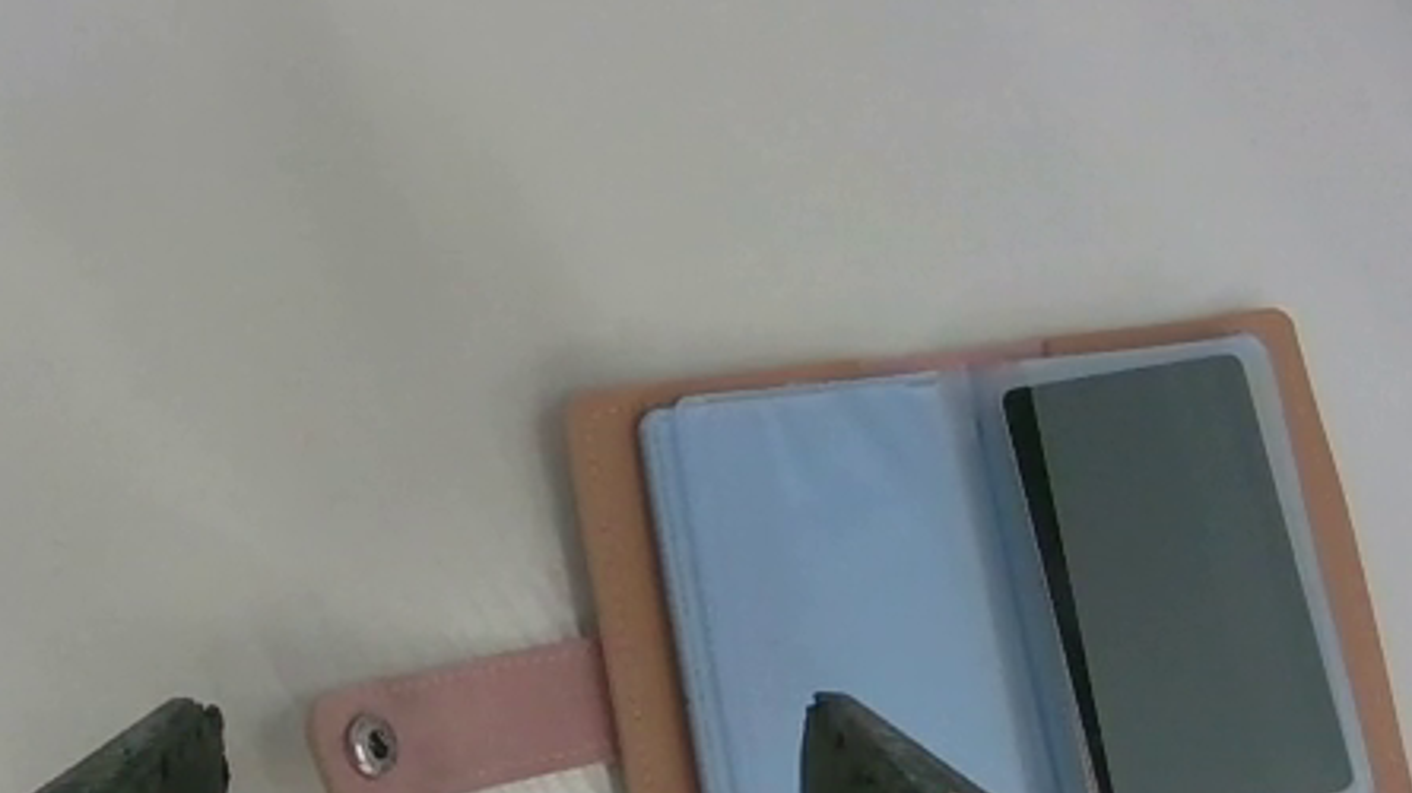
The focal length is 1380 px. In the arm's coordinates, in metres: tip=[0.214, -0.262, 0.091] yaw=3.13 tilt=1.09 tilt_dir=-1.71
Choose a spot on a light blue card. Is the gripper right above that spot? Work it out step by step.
Light blue card: at (826, 620)
Where the gripper would land: (402, 765)
Offset right in the picture: about 0.074 m
Offset up in the picture: about 0.024 m
Picture right, in the arm's axes = (cos(yaw), sin(yaw)) = (cos(3.13), sin(3.13)) = (-1.000, 0.012)
Picture up, in the arm's axes = (-sin(yaw), cos(yaw)) = (-0.012, -1.000)
Move = offset right * picture right + offset up * picture up = 0.074 * (-1.000, 0.012) + 0.024 * (-0.012, -1.000) = (-0.074, -0.023) m
Target = tip + move = (0.214, -0.262) + (-0.074, -0.023) = (0.140, -0.285) m
Distance to move = sqrt((-0.074)^2 + (-0.023)^2) = 0.077 m
Lined up (within 0.02 m)? 0.077 >= 0.02, so no
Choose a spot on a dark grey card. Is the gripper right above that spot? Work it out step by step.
Dark grey card: at (1191, 591)
Where the gripper would land: (402, 765)
Offset right in the picture: about 0.146 m
Offset up in the picture: about 0.031 m
Picture right, in the arm's axes = (cos(yaw), sin(yaw)) = (cos(3.13), sin(3.13)) = (-1.000, 0.012)
Picture up, in the arm's axes = (-sin(yaw), cos(yaw)) = (-0.012, -1.000)
Move = offset right * picture right + offset up * picture up = 0.146 * (-1.000, 0.012) + 0.031 * (-0.012, -1.000) = (-0.146, -0.029) m
Target = tip + move = (0.214, -0.262) + (-0.146, -0.029) = (0.068, -0.291) m
Distance to move = sqrt((-0.146)^2 + (-0.029)^2) = 0.149 m
Lined up (within 0.02 m)? 0.149 >= 0.02, so no
